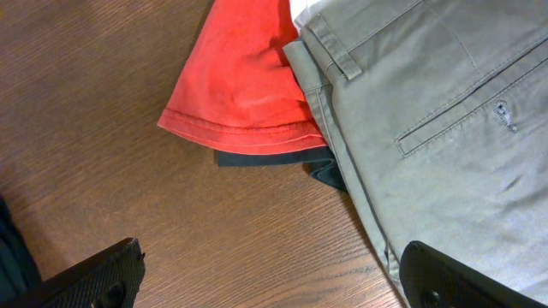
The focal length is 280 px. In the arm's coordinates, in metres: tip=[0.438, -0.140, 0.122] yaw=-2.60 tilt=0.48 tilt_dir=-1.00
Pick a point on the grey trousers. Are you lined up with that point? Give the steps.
Grey trousers: pixel (421, 72)
Spot straight below the gripper: (275, 203)
Offset right in the image ≈ 0.098 m
Offset up in the image ≈ 0.094 m
Image right, in the arm's axes = (cos(yaw), sin(yaw)) = (cos(-2.60), sin(-2.60)) = (-0.857, -0.516)
Image up, in the arm's axes = (-sin(yaw), cos(yaw)) = (0.516, -0.857)
Move = offset right × image right + offset up × image up = 0.098 × (-0.857, -0.516) + 0.094 × (0.516, -0.857) = (-0.035, -0.131) m
Target = tip + move = (0.438, -0.140) + (-0.035, -0.131) = (0.403, -0.271) m
Length of the move = √((-0.035)² + (-0.131)²) = 0.136 m
Lined up (within 0.02 m)? 0.136 ≥ 0.02, so no
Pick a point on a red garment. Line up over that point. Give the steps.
Red garment: pixel (236, 110)
Spot straight below the gripper: (275, 203)
Offset right in the image ≈ -0.031 m
Offset up in the image ≈ 0.073 m
Image right, in the arm's axes = (cos(yaw), sin(yaw)) = (cos(-2.60), sin(-2.60)) = (-0.857, -0.516)
Image up, in the arm's axes = (-sin(yaw), cos(yaw)) = (0.516, -0.857)
Move = offset right × image right + offset up × image up = -0.031 × (-0.857, -0.516) + 0.073 × (0.516, -0.857) = (0.064, -0.047) m
Target = tip + move = (0.438, -0.140) + (0.064, -0.047) = (0.502, -0.187) m
Length of the move = √(0.064² + (-0.047)²) = 0.079 m
Already lined up (within 0.02 m)? 0.079 ≥ 0.02, so no
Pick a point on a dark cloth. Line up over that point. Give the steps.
Dark cloth: pixel (317, 157)
Spot straight below the gripper: (275, 203)
Offset right in the image ≈ 0.032 m
Offset up in the image ≈ 0.036 m
Image right, in the arm's axes = (cos(yaw), sin(yaw)) = (cos(-2.60), sin(-2.60)) = (-0.857, -0.516)
Image up, in the arm's axes = (-sin(yaw), cos(yaw)) = (0.516, -0.857)
Move = offset right × image right + offset up × image up = 0.032 × (-0.857, -0.516) + 0.036 × (0.516, -0.857) = (-0.009, -0.047) m
Target = tip + move = (0.438, -0.140) + (-0.009, -0.047) = (0.429, -0.187) m
Length of the move = √((-0.009)² + (-0.047)²) = 0.048 m
Already lined up (within 0.02 m)? 0.048 ≥ 0.02, so no
